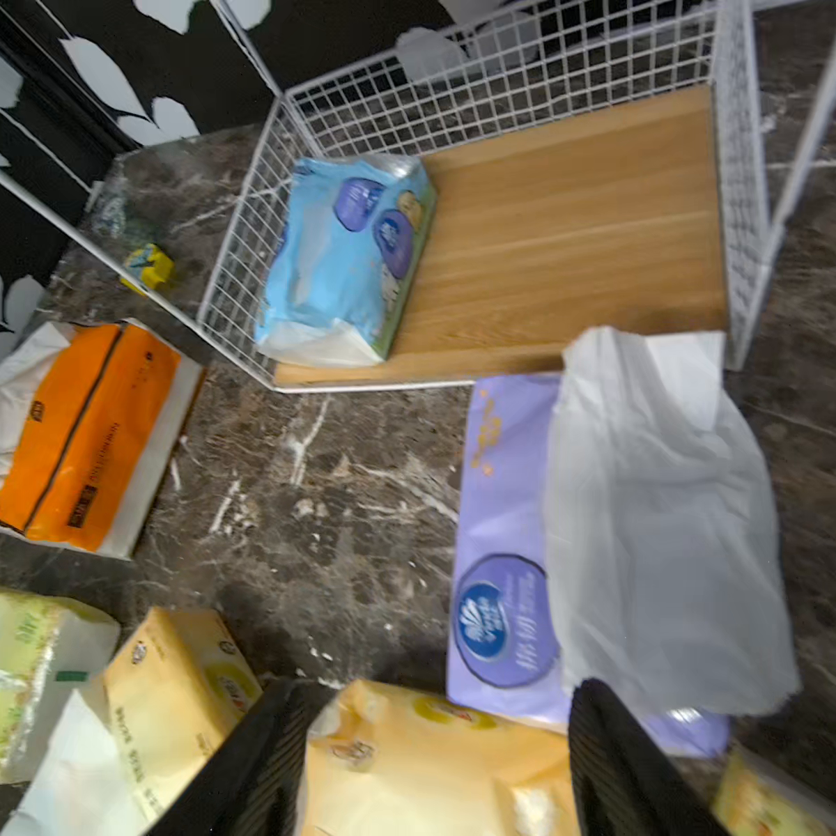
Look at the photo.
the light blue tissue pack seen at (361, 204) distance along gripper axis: 0.29 m
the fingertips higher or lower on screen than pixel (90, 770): higher
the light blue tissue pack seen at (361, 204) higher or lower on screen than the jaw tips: higher
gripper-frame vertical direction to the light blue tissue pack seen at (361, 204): up
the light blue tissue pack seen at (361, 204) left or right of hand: left
